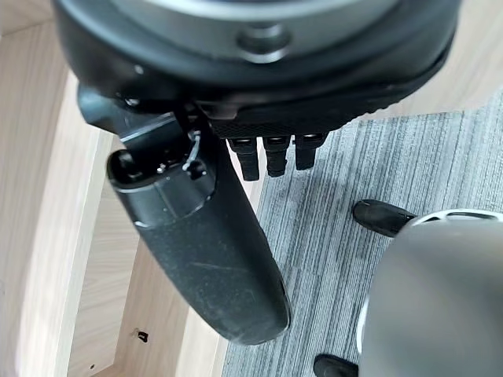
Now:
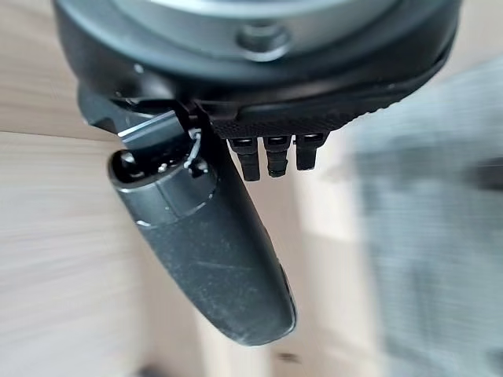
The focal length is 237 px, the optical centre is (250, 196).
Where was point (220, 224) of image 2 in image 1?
on the gripper
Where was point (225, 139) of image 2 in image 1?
on the gripper
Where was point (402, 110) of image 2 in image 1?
hidden
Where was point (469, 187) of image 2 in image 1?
[349, 219]
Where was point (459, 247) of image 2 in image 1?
[326, 266]
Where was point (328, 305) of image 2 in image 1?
hidden
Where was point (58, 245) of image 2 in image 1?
out of view
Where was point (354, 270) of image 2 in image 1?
hidden
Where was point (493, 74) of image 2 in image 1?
[397, 134]
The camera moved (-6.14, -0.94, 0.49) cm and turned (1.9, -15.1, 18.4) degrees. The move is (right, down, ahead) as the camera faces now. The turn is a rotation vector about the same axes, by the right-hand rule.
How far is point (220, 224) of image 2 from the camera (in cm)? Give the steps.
In image 1: it moves with the camera, so can't triangulate
Depth ≈ 6.8 cm
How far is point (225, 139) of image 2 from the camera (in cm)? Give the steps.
In image 1: it moves with the camera, so can't triangulate
Depth ≈ 7.6 cm
